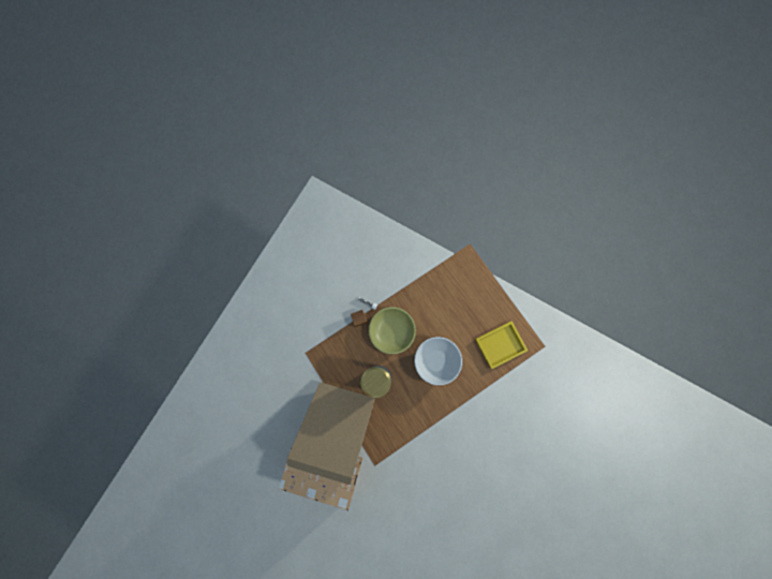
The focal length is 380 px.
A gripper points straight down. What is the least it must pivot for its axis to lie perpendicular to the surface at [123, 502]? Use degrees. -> 0°
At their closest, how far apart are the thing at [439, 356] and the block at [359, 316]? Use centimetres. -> 12.0 centimeters
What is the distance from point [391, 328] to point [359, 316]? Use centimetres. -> 7.4 centimeters
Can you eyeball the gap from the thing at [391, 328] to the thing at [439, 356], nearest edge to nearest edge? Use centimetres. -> 2.0 centimeters
